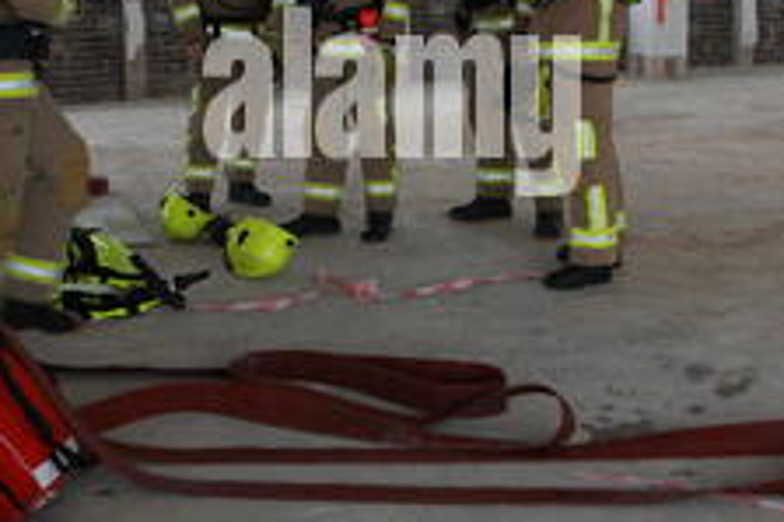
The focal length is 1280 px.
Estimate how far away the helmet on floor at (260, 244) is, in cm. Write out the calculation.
Opposite edges: (222, 247), (296, 247)
True span ≈ 29.9 cm
Apparent span = 296 - 222 = 74 px
Distance = focal length * true span / apparent span = 1280 * 29.9 / 74 = 517.2 cm
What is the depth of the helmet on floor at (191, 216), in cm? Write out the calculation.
Opposite edges: (158, 215), (218, 215)
True span ≈ 27.1 cm
Apparent span = 218 - 158 = 60 px
Distance = focal length * true span / apparent span = 1280 * 27.1 / 60 = 578.1 cm
